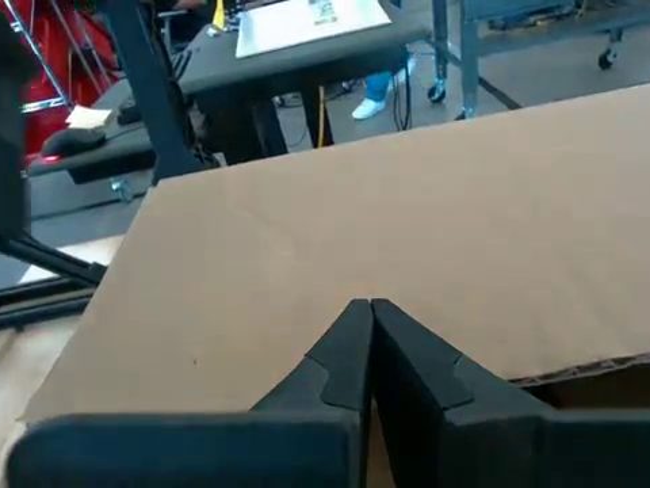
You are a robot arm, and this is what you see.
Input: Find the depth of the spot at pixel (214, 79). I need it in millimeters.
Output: 665 mm
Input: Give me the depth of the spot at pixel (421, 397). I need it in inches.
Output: 2.6 in
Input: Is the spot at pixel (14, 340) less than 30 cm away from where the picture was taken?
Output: no
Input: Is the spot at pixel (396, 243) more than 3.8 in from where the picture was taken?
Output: yes
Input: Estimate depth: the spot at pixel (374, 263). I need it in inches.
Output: 5.7 in
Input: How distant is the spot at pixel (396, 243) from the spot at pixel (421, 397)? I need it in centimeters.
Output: 8.7 cm
